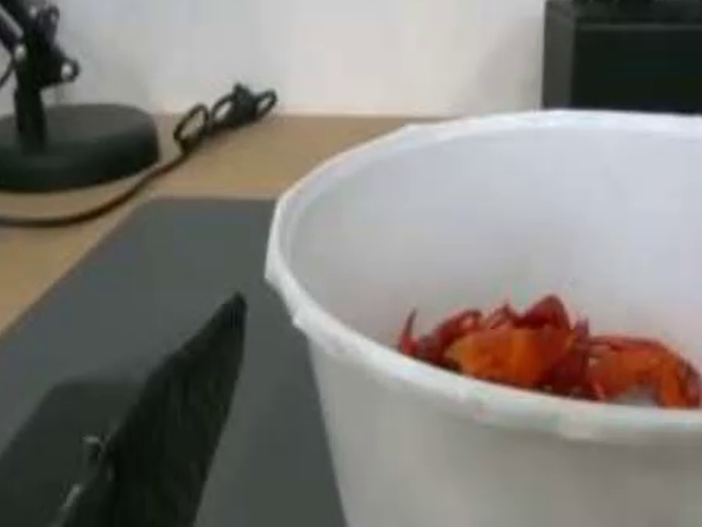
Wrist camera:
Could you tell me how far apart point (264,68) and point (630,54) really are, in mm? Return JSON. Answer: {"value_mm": 375}
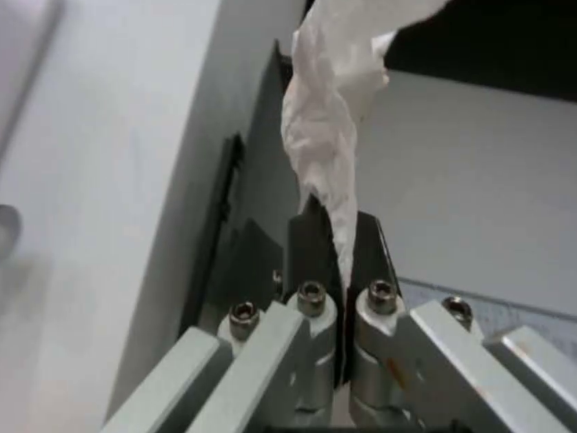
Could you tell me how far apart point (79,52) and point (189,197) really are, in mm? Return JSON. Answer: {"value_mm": 491}
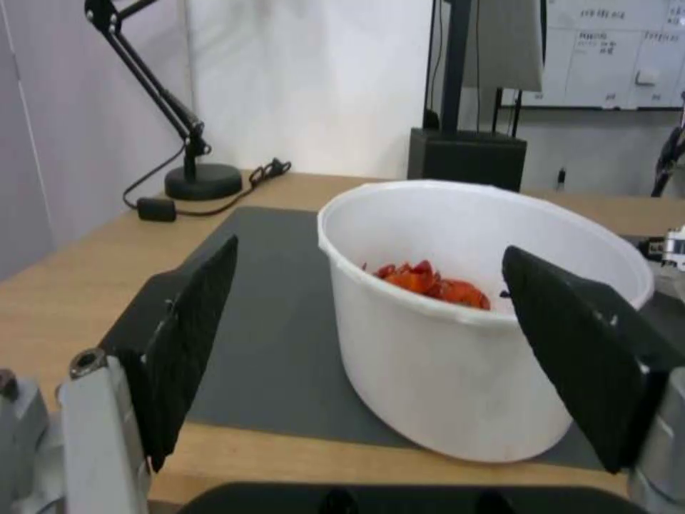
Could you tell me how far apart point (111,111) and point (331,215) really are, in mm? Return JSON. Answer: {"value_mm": 742}
